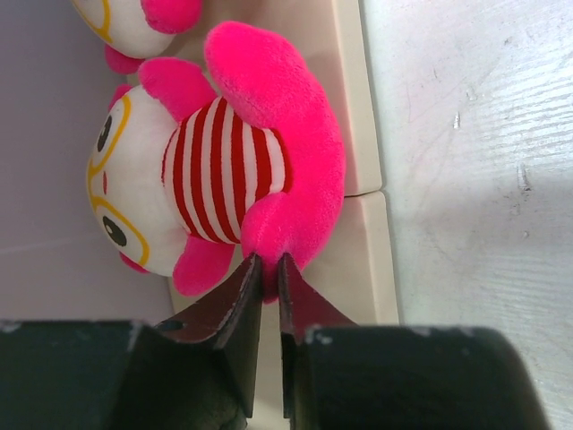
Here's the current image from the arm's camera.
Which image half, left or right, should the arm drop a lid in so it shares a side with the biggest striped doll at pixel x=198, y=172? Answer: left
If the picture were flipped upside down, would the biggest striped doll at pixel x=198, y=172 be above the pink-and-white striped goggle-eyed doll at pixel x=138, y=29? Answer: yes
